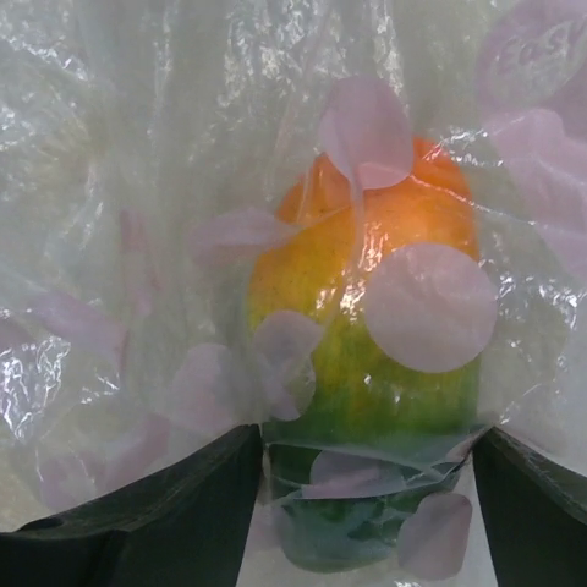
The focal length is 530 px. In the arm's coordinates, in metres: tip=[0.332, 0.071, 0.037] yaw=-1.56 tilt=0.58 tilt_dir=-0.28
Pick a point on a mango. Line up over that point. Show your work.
Mango: pixel (368, 332)
Going straight down, the gripper lands at: (363, 431)
Error right in the picture ≈ -0.004 m
Error up in the picture ≈ 0.035 m
Picture right, in the arm's axes = (cos(yaw), sin(yaw)) = (cos(-1.56), sin(-1.56)) = (0.011, -1.000)
Picture up, in the arm's axes = (-sin(yaw), cos(yaw)) = (1.000, 0.011)
Move = error right × picture right + error up × picture up = -0.004 × (0.011, -1.000) + 0.035 × (1.000, 0.011) = (0.035, 0.004) m
Goal = tip + move = (0.332, 0.071) + (0.035, 0.004) = (0.367, 0.075) m
Distance to move = √(0.035² + 0.004²) = 0.035 m
Lined up to begin with (within 0.02 m)? 0.035 ≥ 0.02, so no
